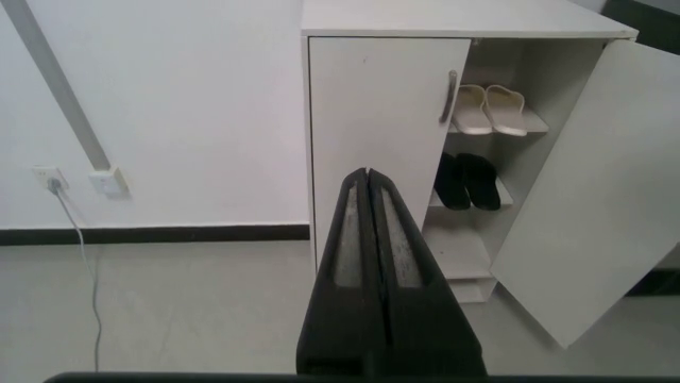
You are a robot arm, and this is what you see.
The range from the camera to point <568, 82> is 62.6 cm.
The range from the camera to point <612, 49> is 52.2 cm.
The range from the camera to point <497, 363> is 89.2 cm.
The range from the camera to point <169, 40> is 72.1 cm.
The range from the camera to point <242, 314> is 95.9 cm.
